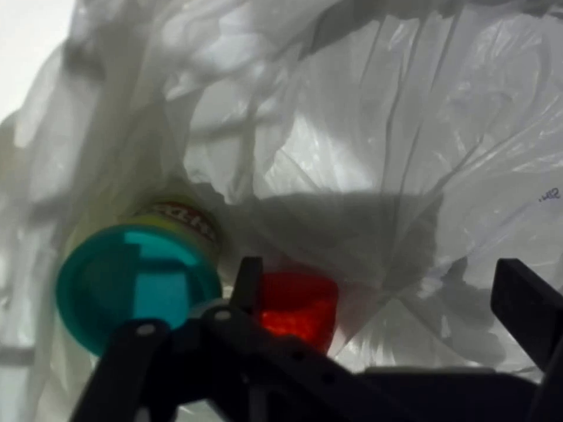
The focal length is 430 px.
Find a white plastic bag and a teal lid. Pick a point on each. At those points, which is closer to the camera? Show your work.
White plastic bag: pixel (402, 138), depth ~ 16.8 cm
Teal lid: pixel (136, 274), depth ~ 13.4 cm
Comparison: 13.4 < 16.8
Closer: teal lid
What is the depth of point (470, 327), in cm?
19.1
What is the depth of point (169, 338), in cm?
10.6
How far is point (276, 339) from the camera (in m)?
0.098
